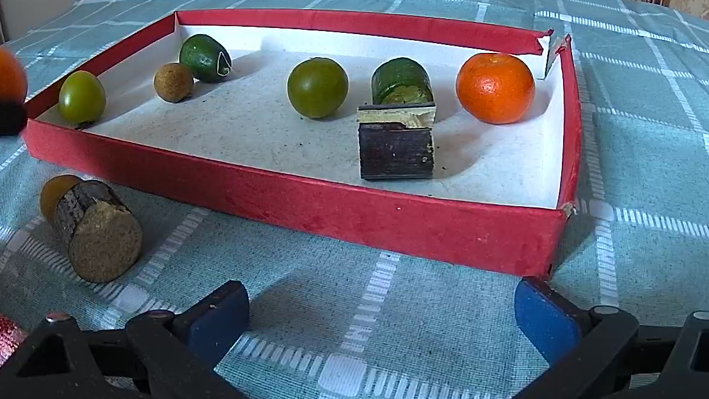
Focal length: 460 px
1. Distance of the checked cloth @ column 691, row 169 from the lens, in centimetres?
22.4
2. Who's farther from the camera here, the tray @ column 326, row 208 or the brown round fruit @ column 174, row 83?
brown round fruit
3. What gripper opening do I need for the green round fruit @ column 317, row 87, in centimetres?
3.4
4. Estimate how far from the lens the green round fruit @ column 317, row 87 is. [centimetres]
24.4
